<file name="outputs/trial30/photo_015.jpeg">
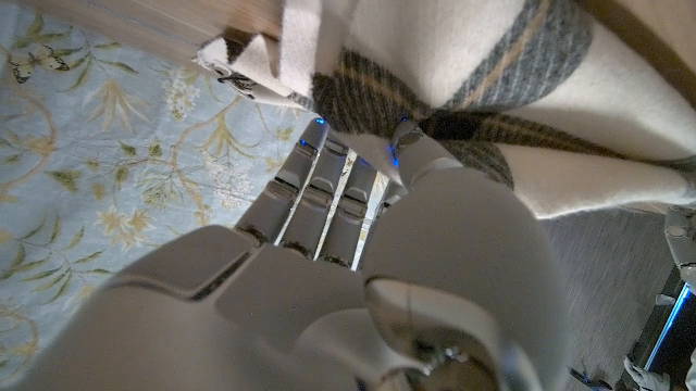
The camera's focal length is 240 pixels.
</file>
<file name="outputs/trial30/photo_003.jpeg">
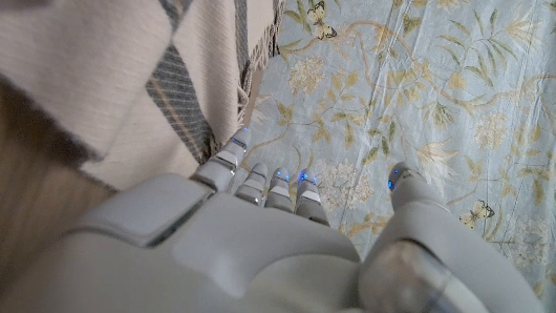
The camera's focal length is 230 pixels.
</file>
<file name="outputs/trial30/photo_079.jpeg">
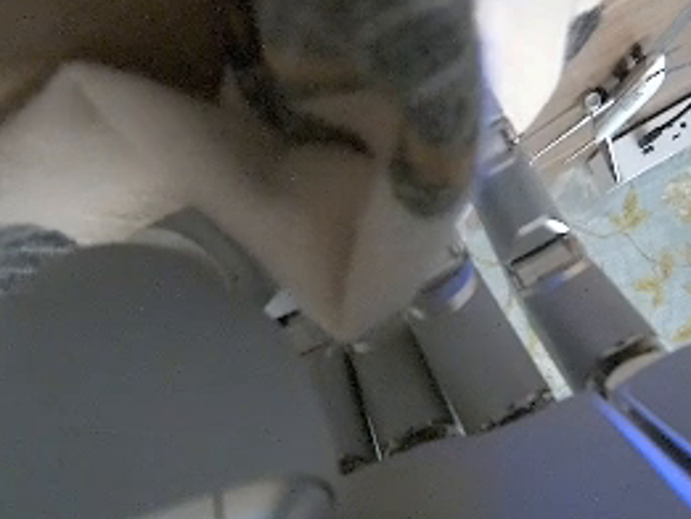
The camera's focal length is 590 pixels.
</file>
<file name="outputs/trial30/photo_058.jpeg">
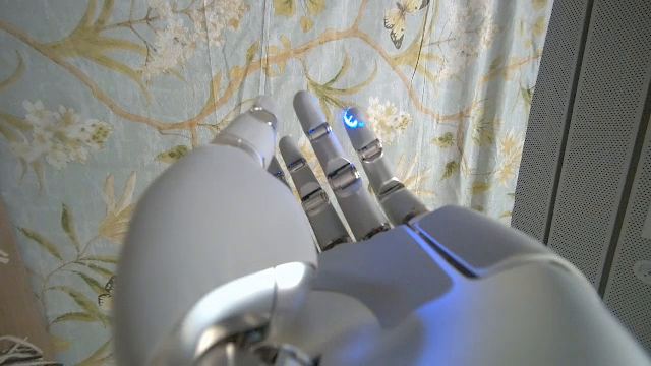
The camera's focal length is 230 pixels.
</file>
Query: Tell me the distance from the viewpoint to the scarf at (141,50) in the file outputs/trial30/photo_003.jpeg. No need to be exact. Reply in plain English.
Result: That's 0.1 meters.
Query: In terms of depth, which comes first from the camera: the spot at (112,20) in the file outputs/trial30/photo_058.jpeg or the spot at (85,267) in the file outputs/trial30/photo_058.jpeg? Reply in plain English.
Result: The spot at (112,20) in the file outputs/trial30/photo_058.jpeg is the nearer one.
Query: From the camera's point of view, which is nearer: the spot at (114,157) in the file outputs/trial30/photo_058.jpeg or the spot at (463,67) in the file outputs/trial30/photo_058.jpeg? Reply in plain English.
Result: Closer: the spot at (114,157) in the file outputs/trial30/photo_058.jpeg
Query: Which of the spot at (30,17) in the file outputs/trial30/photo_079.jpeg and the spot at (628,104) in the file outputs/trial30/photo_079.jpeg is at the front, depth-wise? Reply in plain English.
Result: the spot at (30,17) in the file outputs/trial30/photo_079.jpeg
